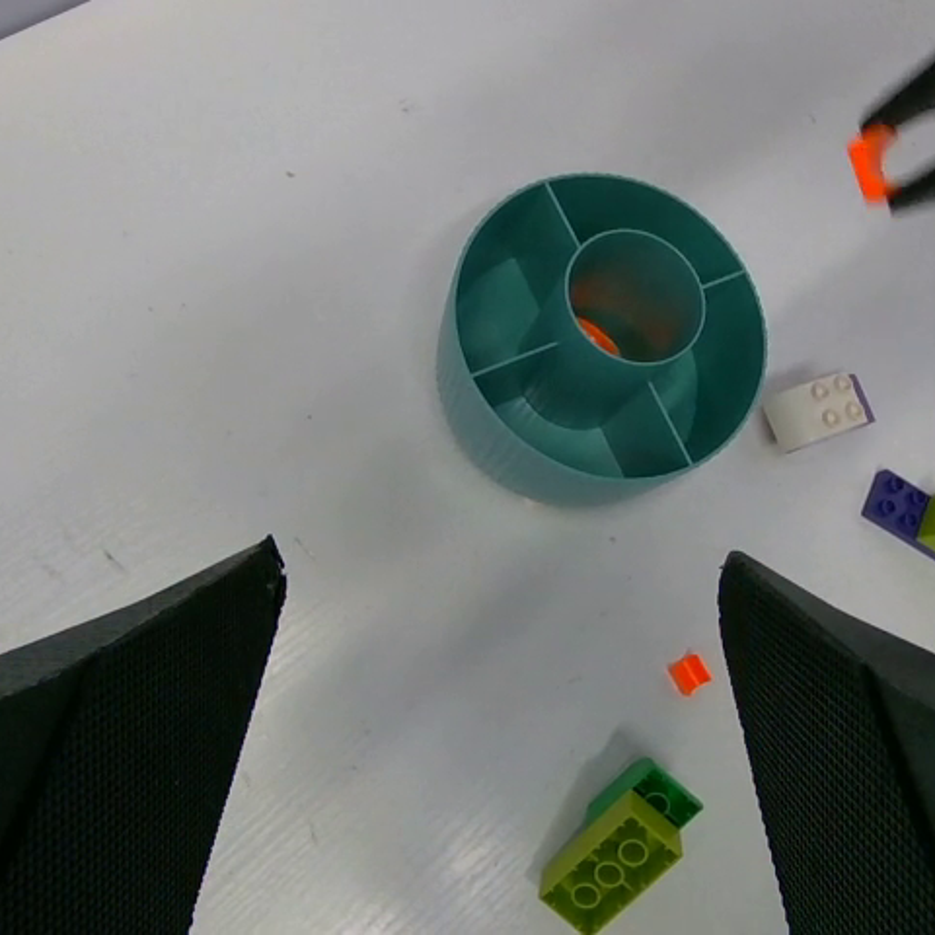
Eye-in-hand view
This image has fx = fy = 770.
For someone facing the lens head-on, which arm, right or left, could reach the lime-green lego near <616, 858> without crossing their body?
left
Should someone behind the camera, looking the same way, grab the lime-green lego near <616, 858> with their left or right hand if they want to reach across their body?
left
